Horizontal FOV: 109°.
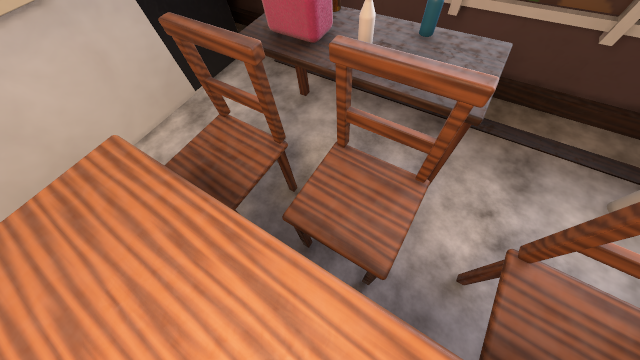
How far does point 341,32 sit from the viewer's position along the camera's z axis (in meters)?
1.13

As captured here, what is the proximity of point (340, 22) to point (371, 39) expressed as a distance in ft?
0.95

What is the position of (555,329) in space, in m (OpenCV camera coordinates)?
(0.674, 0.428, 0.665)

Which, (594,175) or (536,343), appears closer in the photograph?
(536,343)

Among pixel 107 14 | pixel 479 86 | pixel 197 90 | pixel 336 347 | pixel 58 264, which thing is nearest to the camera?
pixel 336 347

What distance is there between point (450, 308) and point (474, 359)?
197 mm

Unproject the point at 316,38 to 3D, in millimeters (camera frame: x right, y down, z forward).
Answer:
(-16, -643, 1057)

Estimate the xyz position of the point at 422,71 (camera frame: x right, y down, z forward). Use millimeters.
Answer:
(254, -269, 576)

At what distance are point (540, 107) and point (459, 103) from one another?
1583 mm

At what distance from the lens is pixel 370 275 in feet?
3.05

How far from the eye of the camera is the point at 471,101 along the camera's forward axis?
0.57m

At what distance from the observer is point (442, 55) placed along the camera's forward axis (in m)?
0.98

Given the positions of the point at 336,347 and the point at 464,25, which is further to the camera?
the point at 464,25

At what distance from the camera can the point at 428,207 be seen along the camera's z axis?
1343 mm

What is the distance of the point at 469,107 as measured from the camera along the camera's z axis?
0.58 metres

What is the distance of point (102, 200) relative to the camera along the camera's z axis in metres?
0.66

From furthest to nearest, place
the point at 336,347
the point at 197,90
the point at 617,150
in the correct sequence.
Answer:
the point at 197,90, the point at 617,150, the point at 336,347

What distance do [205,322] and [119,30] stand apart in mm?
1807

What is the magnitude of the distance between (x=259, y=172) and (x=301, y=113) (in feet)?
3.04

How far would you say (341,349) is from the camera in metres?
0.45

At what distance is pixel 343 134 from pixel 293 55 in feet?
1.48

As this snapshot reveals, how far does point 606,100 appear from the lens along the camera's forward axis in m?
1.47

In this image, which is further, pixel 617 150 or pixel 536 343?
pixel 617 150
